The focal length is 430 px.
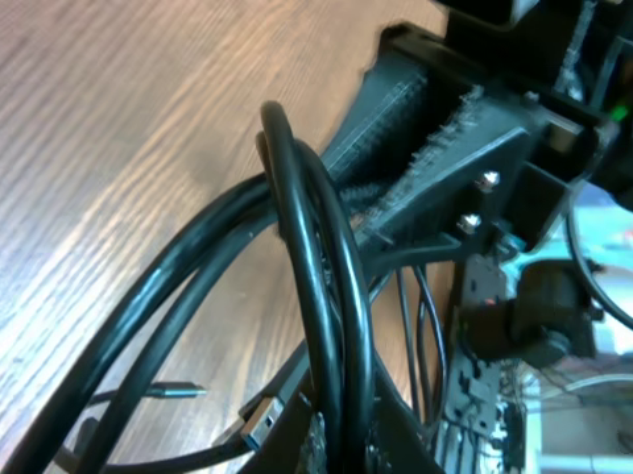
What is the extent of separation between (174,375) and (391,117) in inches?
10.88

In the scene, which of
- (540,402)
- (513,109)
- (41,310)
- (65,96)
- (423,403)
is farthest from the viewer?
(540,402)

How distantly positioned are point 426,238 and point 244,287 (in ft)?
0.86

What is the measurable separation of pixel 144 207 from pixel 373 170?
0.891ft

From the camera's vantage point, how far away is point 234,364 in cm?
36.5

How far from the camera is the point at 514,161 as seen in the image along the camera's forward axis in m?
0.14

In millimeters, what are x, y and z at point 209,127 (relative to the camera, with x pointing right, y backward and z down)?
(-105, -434, -109)

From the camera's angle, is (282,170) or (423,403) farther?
(423,403)

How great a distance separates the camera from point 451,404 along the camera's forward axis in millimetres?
418

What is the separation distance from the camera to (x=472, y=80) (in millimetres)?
148

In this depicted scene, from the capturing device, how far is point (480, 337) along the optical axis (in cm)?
42.8

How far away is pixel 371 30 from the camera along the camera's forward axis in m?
0.62

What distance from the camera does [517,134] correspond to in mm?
133

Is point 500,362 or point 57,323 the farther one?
point 500,362

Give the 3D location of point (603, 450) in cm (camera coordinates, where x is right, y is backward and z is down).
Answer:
(122.2, -171.0, 91.5)

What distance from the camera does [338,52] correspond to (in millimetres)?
565

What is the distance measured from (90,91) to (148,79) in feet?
0.18

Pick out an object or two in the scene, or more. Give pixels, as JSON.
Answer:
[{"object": "cables", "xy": [313, 237]}, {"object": "USB plug", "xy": [261, 421]}]
